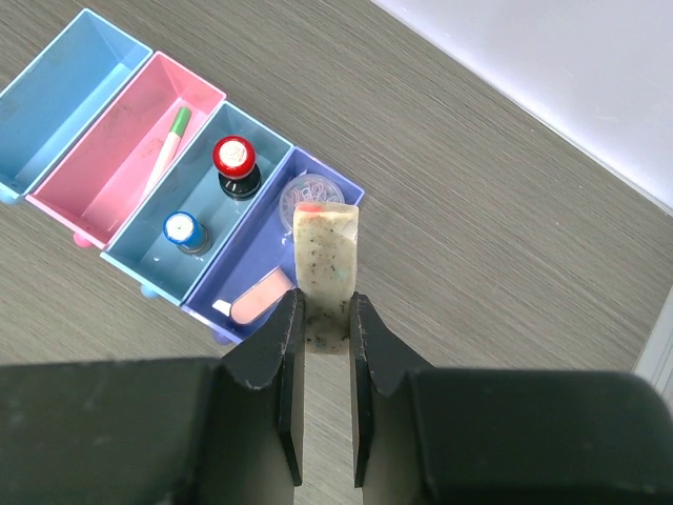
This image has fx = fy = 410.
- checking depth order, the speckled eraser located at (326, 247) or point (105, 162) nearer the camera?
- The speckled eraser located at (326, 247)
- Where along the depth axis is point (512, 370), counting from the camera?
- Approximately 3.5 centimetres
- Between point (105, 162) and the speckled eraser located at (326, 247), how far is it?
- Approximately 34.2 centimetres
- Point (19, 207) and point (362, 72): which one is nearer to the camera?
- Point (19, 207)
